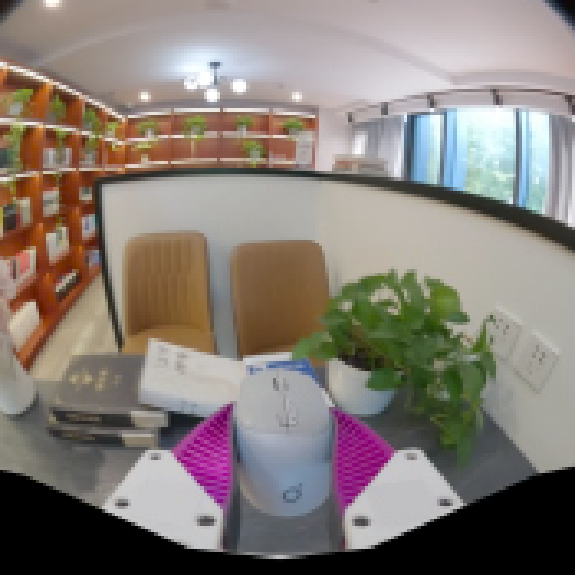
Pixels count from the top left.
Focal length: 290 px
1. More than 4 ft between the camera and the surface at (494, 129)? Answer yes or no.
Yes.
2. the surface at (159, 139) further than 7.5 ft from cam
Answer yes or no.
Yes.
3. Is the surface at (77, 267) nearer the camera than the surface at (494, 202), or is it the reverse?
The surface at (494, 202).
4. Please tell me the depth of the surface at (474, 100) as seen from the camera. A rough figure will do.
6 ft.
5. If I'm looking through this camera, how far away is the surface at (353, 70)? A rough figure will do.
7 ft.
